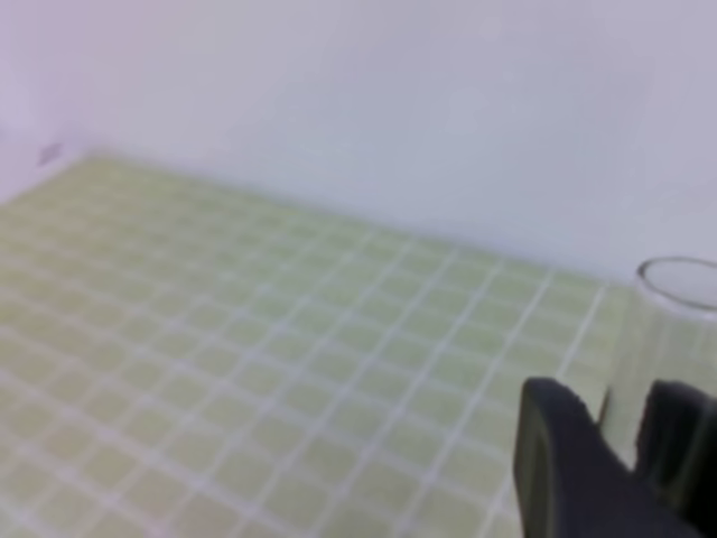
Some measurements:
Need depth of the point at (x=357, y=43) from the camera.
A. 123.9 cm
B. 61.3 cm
B
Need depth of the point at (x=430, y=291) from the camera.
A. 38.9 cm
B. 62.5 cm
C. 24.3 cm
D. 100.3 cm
B
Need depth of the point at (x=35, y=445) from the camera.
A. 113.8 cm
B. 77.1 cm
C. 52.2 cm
C
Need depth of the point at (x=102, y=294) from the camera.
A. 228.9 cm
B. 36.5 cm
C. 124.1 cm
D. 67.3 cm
D
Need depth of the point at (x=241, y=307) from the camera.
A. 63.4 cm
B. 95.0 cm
A
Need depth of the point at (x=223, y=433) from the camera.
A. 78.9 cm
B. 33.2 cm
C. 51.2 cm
C
